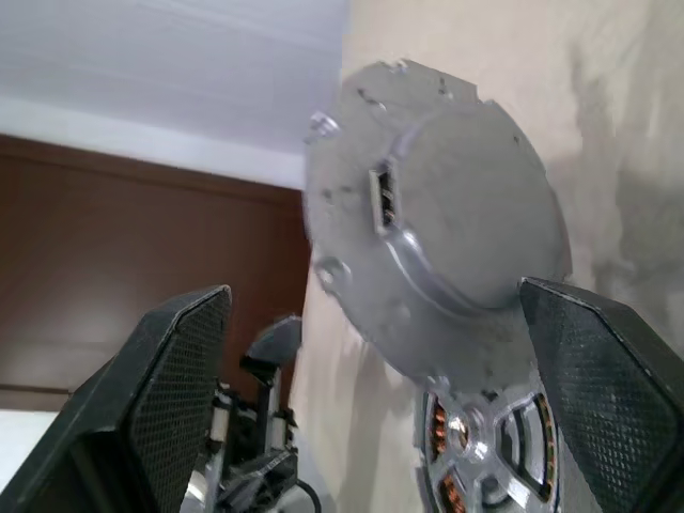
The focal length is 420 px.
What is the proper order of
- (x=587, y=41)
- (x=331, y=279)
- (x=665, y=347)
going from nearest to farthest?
(x=665, y=347)
(x=331, y=279)
(x=587, y=41)

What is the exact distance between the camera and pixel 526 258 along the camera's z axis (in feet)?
0.330

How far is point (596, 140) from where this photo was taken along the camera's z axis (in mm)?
166

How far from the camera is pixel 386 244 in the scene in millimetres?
91

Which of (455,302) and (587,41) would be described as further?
(587,41)

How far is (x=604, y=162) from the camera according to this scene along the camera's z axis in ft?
0.526

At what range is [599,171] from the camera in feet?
0.533

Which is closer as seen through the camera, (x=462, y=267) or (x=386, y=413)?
(x=462, y=267)

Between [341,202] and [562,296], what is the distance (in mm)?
49

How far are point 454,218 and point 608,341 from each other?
3.9 centimetres

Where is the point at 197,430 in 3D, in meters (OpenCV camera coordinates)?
(-0.026, 0.034, 0.081)

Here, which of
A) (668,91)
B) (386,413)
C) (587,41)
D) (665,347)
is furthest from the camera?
(386,413)

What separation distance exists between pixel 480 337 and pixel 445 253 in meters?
0.024

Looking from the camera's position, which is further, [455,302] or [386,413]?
[386,413]

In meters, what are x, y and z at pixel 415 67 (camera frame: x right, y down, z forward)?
(0.022, -0.050, 0.111)

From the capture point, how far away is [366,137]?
0.098 meters

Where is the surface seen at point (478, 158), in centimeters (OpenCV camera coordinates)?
(3.5, -2.4, 10.1)

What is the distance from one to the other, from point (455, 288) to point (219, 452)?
0.626 ft

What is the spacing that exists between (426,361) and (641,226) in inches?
4.08

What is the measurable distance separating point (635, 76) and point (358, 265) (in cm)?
14.2

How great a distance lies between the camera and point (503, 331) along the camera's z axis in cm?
10.2

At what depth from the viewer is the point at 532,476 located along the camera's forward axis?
0.150 m

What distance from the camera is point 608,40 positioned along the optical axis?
169 millimetres
